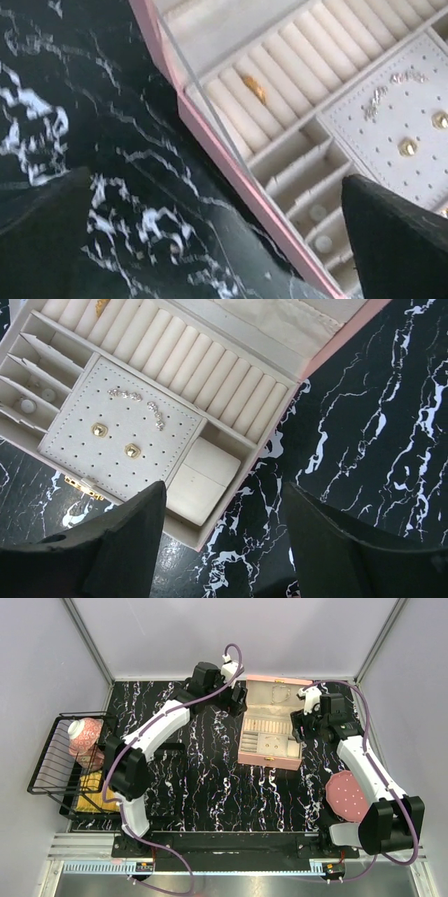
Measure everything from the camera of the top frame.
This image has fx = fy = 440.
[INFO] the box at (245, 179) depth along approach from the fingertips: 77 millimeters
[INFO] the box at (245, 179) side-to-side offset from the gripper axis: right 15 millimeters
